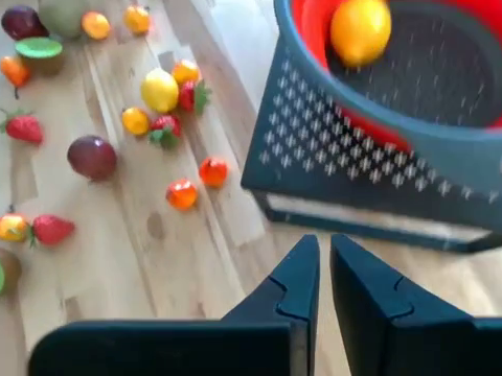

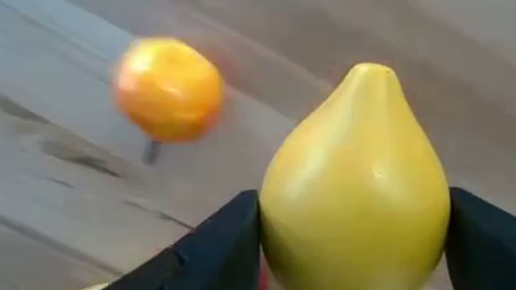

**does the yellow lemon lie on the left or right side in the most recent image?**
right

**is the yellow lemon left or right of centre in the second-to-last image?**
right

